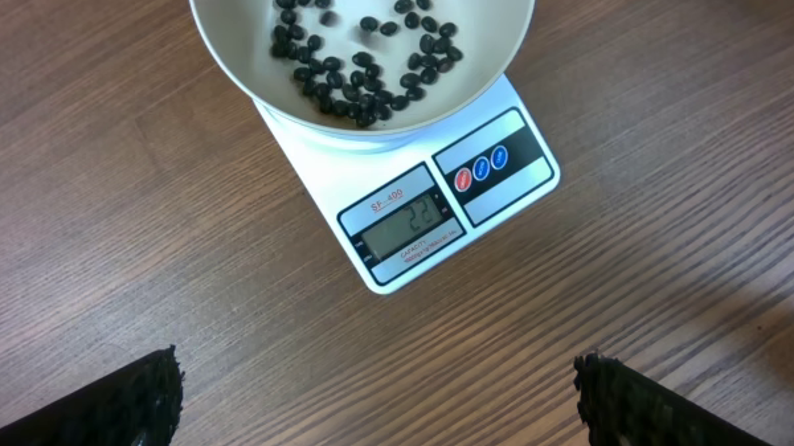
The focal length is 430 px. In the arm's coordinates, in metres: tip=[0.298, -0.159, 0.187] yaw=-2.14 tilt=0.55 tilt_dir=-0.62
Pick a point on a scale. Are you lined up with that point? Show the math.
Scale: at (410, 199)
Where the gripper would land: (380, 302)
Offset right in the picture ≈ 0.018 m
Offset up in the picture ≈ 0.068 m
Picture right, in the arm's axes = (cos(yaw), sin(yaw)) = (cos(-2.14), sin(-2.14)) = (-0.539, -0.842)
Picture up, in the arm's axes = (-sin(yaw), cos(yaw)) = (0.842, -0.539)
Move = offset right * picture right + offset up * picture up = 0.018 * (-0.539, -0.842) + 0.068 * (0.842, -0.539) = (0.048, -0.052) m
Target = tip + move = (0.298, -0.159) + (0.048, -0.052) = (0.346, -0.211) m
Length of the move = sqrt(0.048^2 + (-0.052)^2) = 0.071 m
Lined up (within 0.02 m)? 0.071 >= 0.02, so no
